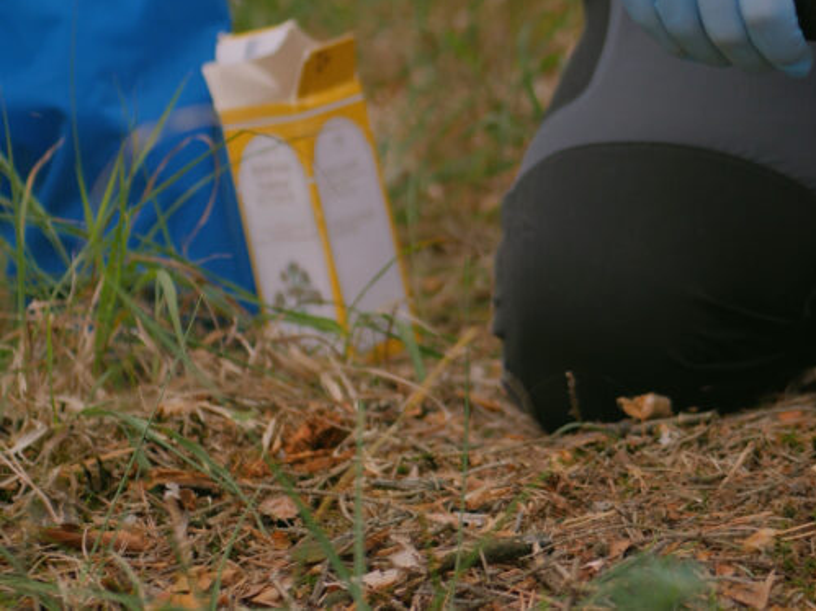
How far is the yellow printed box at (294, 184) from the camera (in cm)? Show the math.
Opposite edges: (273, 26), (341, 348)
Real span: about 18.5 cm
Apparent span = sqrt((341 - 273)^2 + (348 - 26)^2) = 329 px
Focal length: about 4330 px
Distance = focal length * real span / apparent span = 4330 * 18.5 / 329 = 243.5 cm
